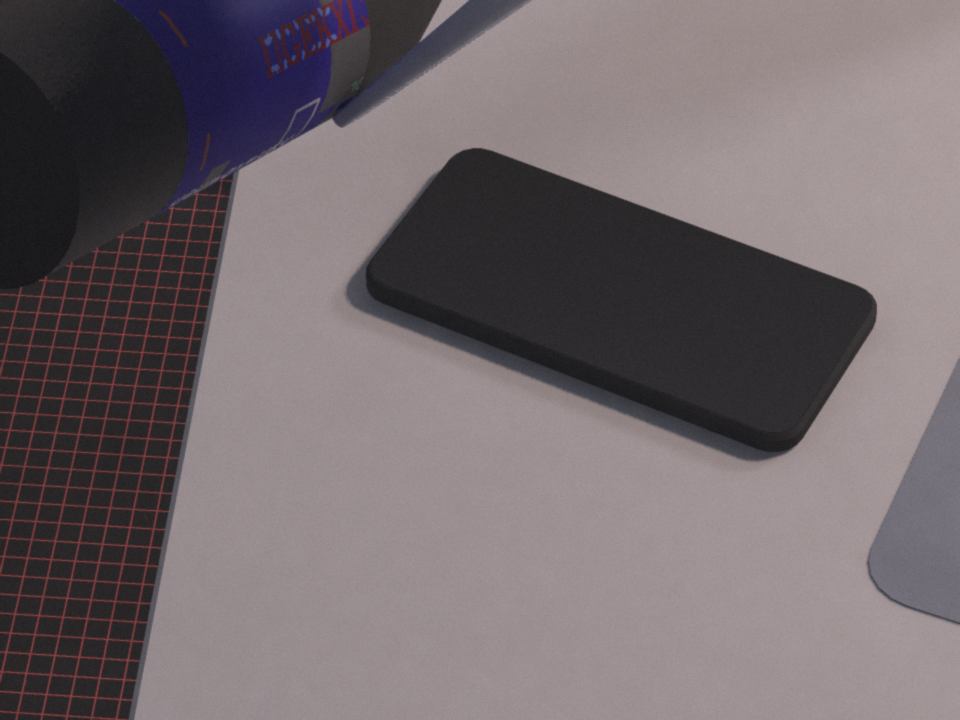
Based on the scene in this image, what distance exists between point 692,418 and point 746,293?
5.3 centimetres

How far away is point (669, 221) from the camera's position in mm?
1159

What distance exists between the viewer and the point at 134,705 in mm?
1038

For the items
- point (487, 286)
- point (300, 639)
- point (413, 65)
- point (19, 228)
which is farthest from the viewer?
point (487, 286)

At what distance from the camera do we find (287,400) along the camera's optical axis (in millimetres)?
1118

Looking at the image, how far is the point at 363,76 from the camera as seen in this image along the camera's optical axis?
876mm

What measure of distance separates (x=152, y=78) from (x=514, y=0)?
9.0cm

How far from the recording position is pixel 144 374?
194.4 cm

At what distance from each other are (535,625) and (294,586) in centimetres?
7.3

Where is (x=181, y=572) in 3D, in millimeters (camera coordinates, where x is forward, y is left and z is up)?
(1071, 89, -64)

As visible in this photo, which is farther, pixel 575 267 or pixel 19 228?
pixel 575 267

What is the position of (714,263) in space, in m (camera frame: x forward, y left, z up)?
(1.146, -0.075, 0.031)

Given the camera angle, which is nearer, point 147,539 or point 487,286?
point 487,286

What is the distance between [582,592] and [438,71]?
23.4 centimetres

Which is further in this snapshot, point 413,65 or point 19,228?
point 413,65

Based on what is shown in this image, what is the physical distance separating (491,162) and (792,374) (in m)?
0.134

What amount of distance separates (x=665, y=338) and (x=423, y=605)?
126 millimetres

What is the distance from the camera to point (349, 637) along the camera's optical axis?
1053mm

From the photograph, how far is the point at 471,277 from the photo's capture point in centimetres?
114.2

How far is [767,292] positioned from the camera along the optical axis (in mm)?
1137

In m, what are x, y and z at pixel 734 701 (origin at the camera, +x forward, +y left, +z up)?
(1.036, -0.074, -0.099)

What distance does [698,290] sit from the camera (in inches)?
44.80

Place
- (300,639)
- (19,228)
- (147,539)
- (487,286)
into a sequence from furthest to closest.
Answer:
(147,539) > (487,286) > (300,639) > (19,228)
